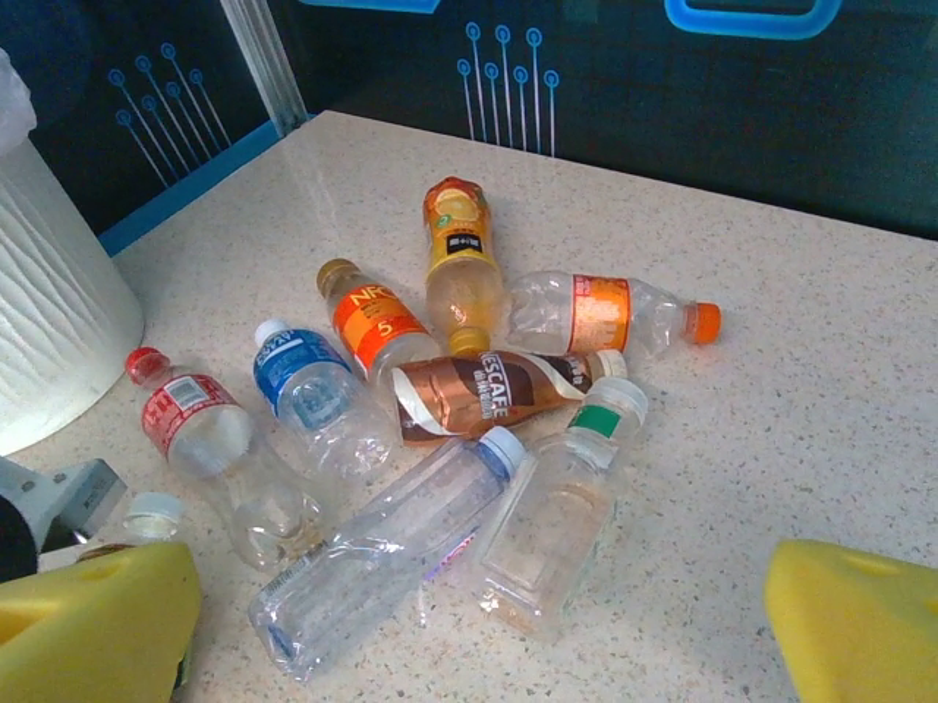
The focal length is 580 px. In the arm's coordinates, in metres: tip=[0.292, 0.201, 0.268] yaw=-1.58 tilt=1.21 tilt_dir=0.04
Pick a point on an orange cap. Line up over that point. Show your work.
Orange cap: at (705, 314)
Going straight down, the gripper lands: below the picture
Error right in the picture ≈ 0.142 m
Error up in the picture ≈ 0.271 m
Picture right, in the arm's axes = (cos(yaw), sin(yaw)) = (cos(-1.58), sin(-1.58)) = (-0.009, -1.000)
Picture up, in the arm's axes = (-sin(yaw), cos(yaw)) = (1.000, -0.009)
Move = error right * picture right + error up * picture up = 0.142 * (-0.009, -1.000) + 0.271 * (1.000, -0.009) = (0.270, -0.144) m
Goal = tip + move = (0.292, 0.201) + (0.270, -0.144) = (0.562, 0.057) m
Length of the move = sqrt(0.270^2 + (-0.144)^2) = 0.306 m
Already lined up (within 0.02 m)? 0.306 >= 0.02, so no
